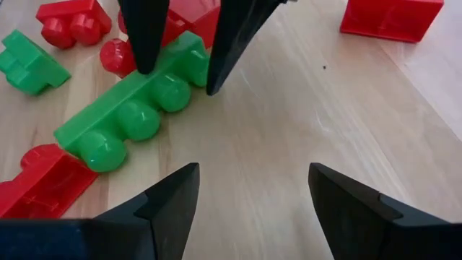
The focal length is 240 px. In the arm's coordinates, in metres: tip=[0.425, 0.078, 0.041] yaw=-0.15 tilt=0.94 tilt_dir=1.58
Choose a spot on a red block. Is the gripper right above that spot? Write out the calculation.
Red block: at (393, 17)
Spot straight below the gripper: (264, 200)
Error right in the picture ≈ 0.115 m
Error up in the picture ≈ 0.137 m
Picture right, in the arm's axes = (cos(yaw), sin(yaw)) = (cos(-0.15), sin(-0.15)) = (0.989, -0.149)
Picture up, in the arm's axes = (-sin(yaw), cos(yaw)) = (0.149, 0.989)
Move = error right × picture right + error up × picture up = 0.115 × (0.989, -0.149) + 0.137 × (0.149, 0.989) = (0.134, 0.118) m
New position = tip + move = (0.425, 0.078) + (0.134, 0.118) = (0.559, 0.196) m
Length of the move = √(0.134² + 0.118²) = 0.179 m
Lined up (within 0.02 m)? 0.179 ≥ 0.02, so no
